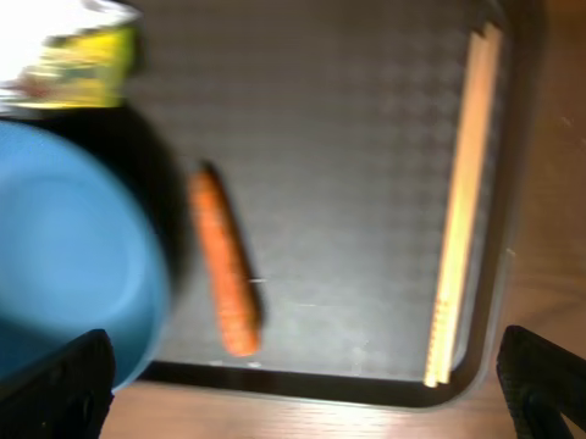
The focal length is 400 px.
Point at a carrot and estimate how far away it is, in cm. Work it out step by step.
Location: (233, 294)
Edge pixels: (203, 169), (247, 355)
Apparent size = √((247 − 203)² + (355 − 169)²) = 191 px
Physical size ≈ 13.5 cm
Distance = focal length × physical size / apparent size = 400 × 13.5 / 191 = 28.3 cm
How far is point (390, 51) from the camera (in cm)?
23.9
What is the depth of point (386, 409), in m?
0.304
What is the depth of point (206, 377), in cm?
32.4
